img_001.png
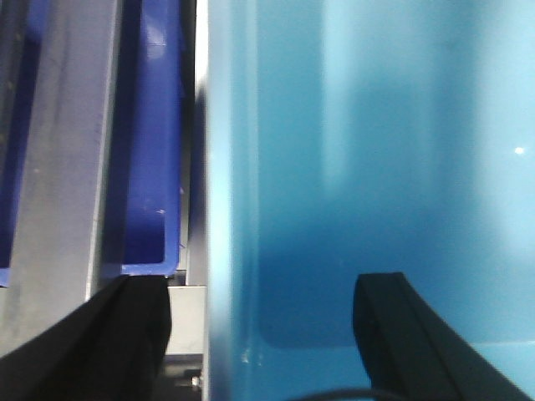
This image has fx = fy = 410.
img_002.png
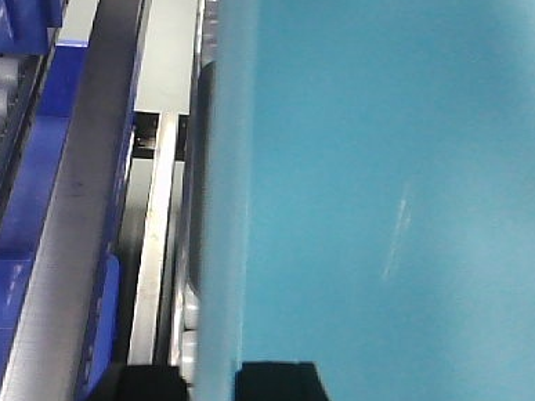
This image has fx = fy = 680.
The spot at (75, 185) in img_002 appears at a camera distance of 16.3 inches.
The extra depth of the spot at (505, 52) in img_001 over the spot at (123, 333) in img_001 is 4.5 inches.
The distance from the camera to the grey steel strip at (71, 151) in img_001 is 8.1 inches.
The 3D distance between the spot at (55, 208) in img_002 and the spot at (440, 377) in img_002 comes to 10.8 inches.
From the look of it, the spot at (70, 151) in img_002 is 16.7 inches from the camera.
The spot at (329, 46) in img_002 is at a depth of 8.7 inches.
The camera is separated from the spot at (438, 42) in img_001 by 7.9 inches.
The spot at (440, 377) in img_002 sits 7.7 inches from the camera.
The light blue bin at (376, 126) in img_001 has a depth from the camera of 7.9 inches.
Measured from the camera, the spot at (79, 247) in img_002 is 15.5 inches away.
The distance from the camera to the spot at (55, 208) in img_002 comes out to 15.8 inches.
